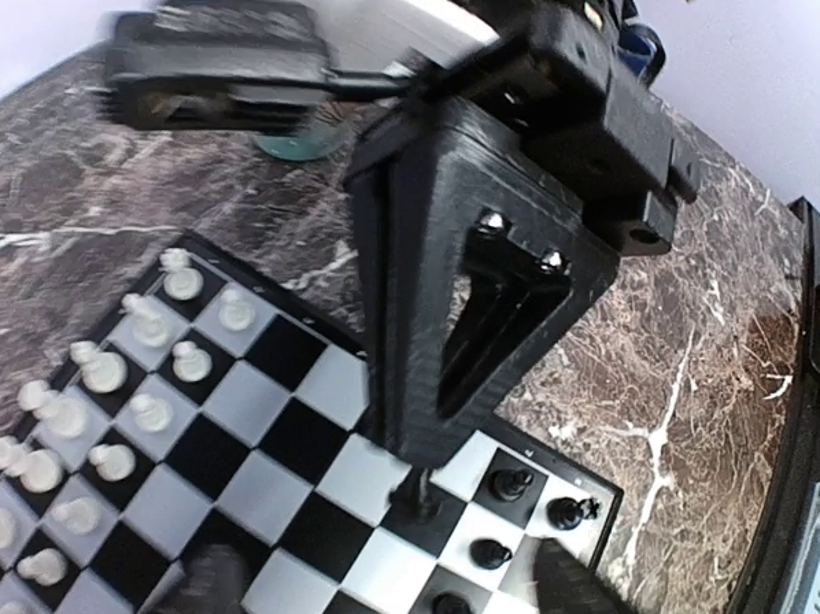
How far is it, along the gripper's heading, from the fingertips to the small black pawn at pixel (451, 611) in cm? Just the number. Answer: 4.6
My hand camera: how far up or down to the small black pawn at pixel (451, 611) from my aim in cm? Answer: down: 9.9
The gripper needs to line up with the small black pawn at pixel (451, 611); what side-to-side move does that take in cm? Answer: right: 3.0
